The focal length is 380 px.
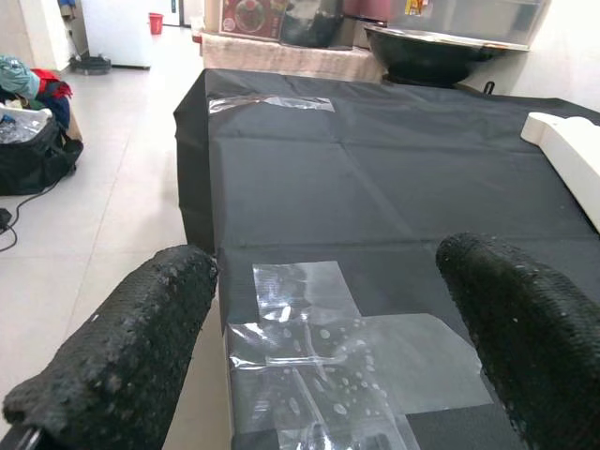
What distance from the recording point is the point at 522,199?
378mm

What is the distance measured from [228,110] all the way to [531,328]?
47.4 cm

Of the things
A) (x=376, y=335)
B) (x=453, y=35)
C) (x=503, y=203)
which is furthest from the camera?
(x=453, y=35)

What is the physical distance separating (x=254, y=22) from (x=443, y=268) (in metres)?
1.228

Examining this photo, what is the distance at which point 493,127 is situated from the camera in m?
0.588

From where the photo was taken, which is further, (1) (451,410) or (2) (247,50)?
(2) (247,50)

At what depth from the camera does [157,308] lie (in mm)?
70

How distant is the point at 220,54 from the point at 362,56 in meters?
0.451

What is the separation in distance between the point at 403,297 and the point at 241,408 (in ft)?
0.378

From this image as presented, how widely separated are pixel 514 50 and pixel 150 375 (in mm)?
1189

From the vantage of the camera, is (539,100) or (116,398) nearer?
(116,398)

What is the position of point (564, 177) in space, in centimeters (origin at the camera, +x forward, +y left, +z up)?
(43.6, -30.1, 5.4)

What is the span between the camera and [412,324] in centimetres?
20.9

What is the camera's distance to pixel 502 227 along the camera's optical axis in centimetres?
32.3

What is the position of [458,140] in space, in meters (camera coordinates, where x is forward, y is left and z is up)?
(0.508, -0.208, 0.113)

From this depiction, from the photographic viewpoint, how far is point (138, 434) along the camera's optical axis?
6.3 centimetres

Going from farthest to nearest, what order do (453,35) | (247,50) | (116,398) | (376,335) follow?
(247,50) → (453,35) → (376,335) → (116,398)

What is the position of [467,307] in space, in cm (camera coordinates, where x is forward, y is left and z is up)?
(8.9, -3.9, -2.0)

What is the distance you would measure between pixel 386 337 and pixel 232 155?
0.803 feet

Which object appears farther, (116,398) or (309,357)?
(309,357)

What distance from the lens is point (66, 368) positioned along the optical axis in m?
0.056

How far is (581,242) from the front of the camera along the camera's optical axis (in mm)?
325

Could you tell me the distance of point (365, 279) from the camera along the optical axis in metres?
0.238
